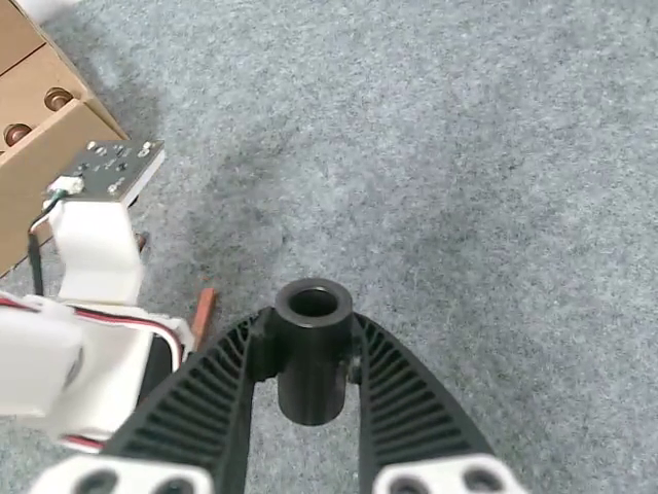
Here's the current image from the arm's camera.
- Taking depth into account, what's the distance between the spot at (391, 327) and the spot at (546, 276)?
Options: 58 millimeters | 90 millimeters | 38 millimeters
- 90 millimeters
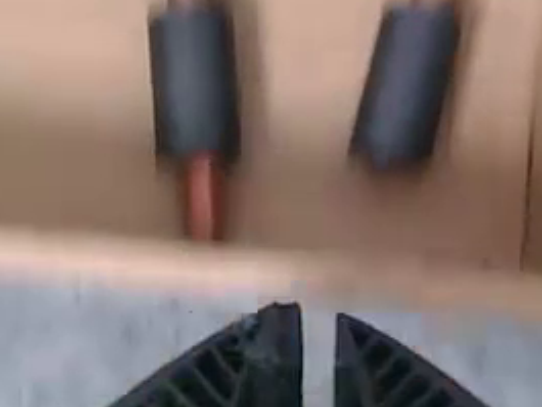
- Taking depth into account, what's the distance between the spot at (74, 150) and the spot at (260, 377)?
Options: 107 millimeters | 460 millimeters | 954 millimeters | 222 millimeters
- 107 millimeters
